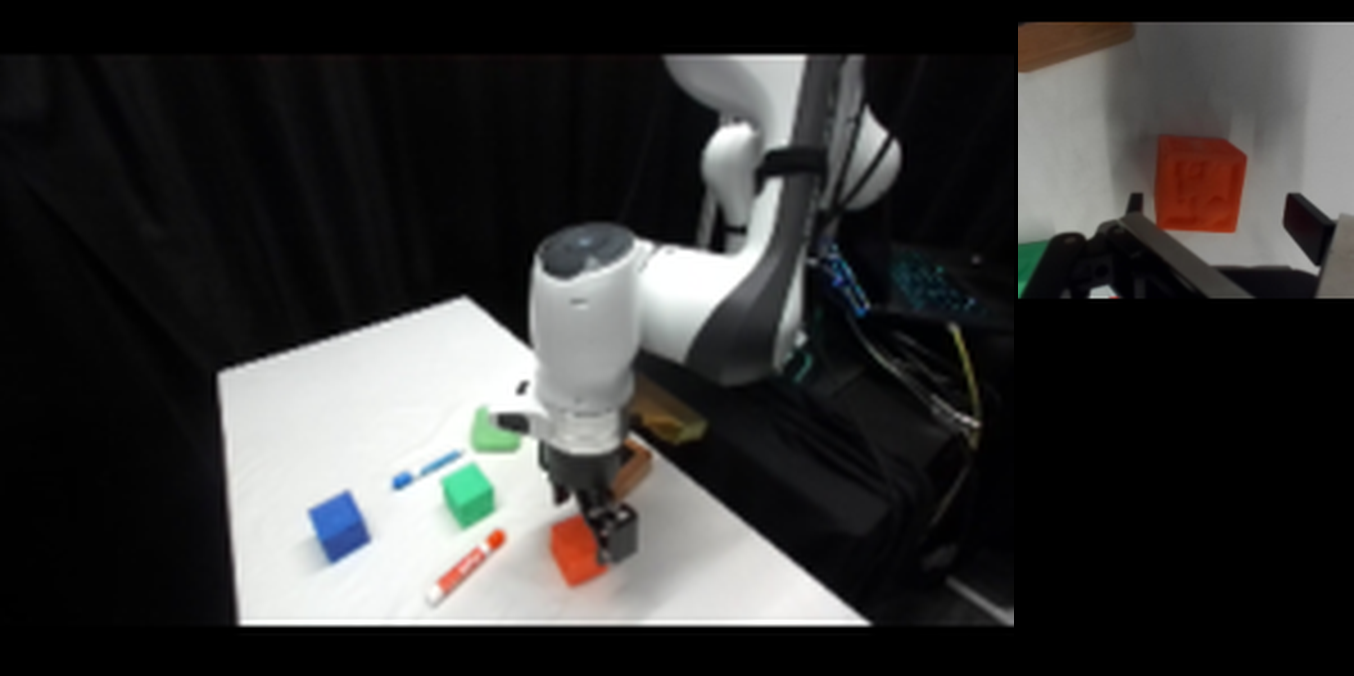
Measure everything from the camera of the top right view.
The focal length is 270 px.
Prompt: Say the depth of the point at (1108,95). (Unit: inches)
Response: 7.5 inches.

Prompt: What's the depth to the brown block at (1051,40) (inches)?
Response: 5.9 inches.

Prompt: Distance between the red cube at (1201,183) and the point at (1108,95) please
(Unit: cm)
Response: 9.6 centimetres.

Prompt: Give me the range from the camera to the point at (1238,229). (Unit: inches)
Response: 9.3 inches.

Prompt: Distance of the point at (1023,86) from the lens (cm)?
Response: 18.1 centimetres.

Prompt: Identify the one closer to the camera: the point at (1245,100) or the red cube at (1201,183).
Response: The red cube at (1201,183).

